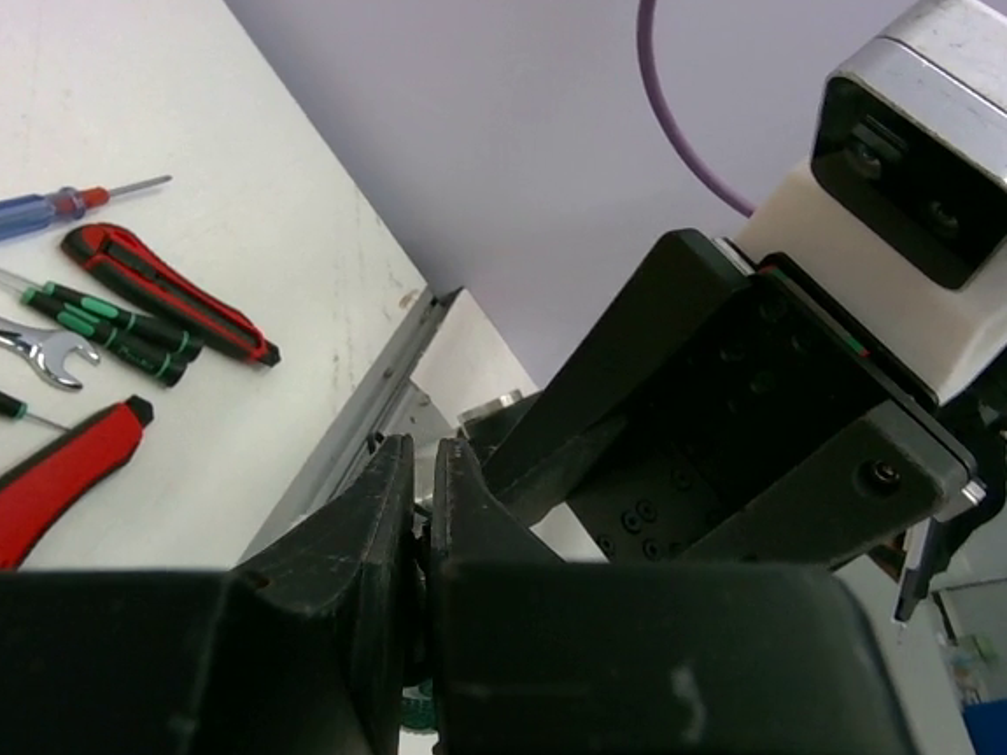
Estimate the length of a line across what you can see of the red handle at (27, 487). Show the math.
Real size: about 3.2 cm
Endpoints: (11, 469), (56, 519)
Size in pixels = sqrt((56 - 11)^2 + (519 - 469)^2) = 67 px
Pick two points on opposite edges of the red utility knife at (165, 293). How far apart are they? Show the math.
Real size: about 14.4 cm
Endpoints: (77, 229), (261, 363)
Size in pixels = sqrt((261 - 77)^2 + (363 - 229)^2) = 228 px
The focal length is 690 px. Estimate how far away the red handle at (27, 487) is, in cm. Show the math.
Depth = focal length * real size / size in pixels = 690 * 3.2 / 67 = 33.0 cm
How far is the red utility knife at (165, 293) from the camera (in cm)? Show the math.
Depth = focal length * real size / size in pixels = 690 * 14.4 / 228 = 43.6 cm
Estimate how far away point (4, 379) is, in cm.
35.4
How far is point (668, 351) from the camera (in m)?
0.157
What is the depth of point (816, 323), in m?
0.147
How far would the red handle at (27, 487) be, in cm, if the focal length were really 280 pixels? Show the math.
Depth = focal length * real size / size in pixels = 280 * 3.2 / 67 = 13.4 cm
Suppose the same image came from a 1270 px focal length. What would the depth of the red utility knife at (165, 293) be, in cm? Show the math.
Depth = focal length * real size / size in pixels = 1270 * 14.4 / 228 = 80.2 cm
